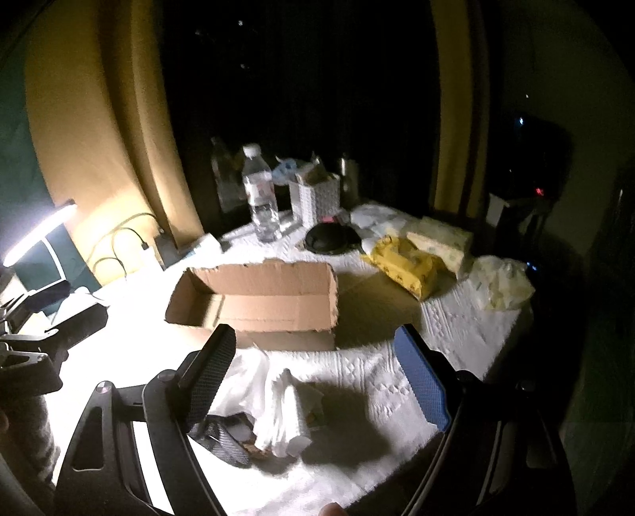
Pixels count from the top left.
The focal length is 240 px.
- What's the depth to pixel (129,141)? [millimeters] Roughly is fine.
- 314 millimetres
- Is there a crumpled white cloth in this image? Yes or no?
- yes
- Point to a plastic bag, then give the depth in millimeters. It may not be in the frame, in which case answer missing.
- (500,286), 344 millimetres
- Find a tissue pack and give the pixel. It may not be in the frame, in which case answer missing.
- (441,242)
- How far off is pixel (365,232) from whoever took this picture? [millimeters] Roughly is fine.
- 541 millimetres
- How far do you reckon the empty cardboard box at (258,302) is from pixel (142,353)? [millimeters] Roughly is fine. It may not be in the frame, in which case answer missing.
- 237 millimetres
